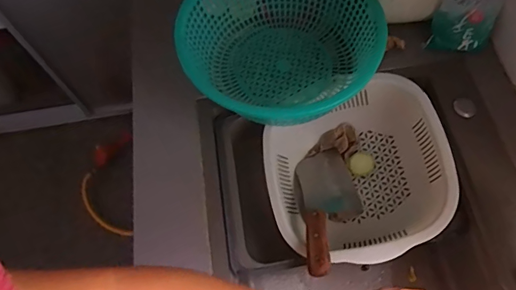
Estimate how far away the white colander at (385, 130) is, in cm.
62.0
